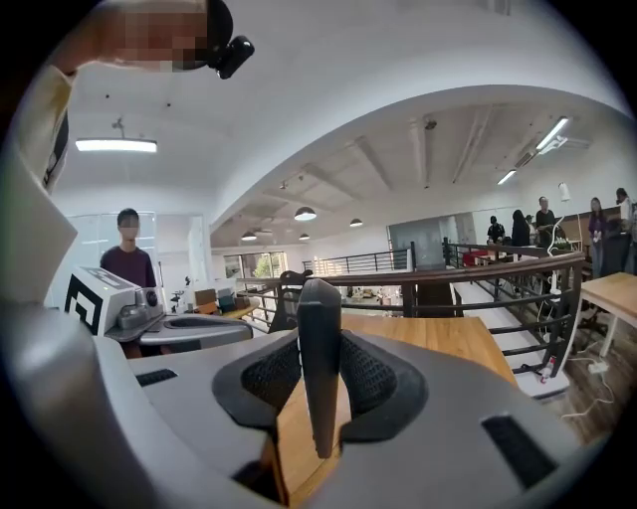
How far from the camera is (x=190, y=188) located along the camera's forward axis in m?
2.783

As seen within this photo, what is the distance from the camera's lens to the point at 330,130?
1.173 meters

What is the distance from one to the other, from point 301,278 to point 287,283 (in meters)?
0.192

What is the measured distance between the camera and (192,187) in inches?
110.71

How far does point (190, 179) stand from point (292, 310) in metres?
3.980

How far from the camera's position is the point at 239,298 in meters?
1.603

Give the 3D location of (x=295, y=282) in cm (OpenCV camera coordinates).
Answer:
(-23.2, 26.5, 137.5)

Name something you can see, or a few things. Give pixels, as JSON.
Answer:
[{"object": "remote control", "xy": [319, 368]}]

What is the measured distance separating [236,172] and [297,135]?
5.050ft

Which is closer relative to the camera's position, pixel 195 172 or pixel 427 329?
pixel 427 329

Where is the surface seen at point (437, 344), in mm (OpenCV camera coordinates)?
(532, 409, 518)

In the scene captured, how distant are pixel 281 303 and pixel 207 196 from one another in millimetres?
3469

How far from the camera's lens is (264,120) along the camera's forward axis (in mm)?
1833

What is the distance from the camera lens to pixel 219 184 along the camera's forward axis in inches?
114.22

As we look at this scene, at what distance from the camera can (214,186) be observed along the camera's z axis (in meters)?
3.156

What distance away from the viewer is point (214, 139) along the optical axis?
2379 millimetres

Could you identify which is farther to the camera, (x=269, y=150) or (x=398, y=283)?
(x=269, y=150)

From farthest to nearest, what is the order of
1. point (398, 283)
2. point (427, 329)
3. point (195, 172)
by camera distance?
point (195, 172)
point (398, 283)
point (427, 329)
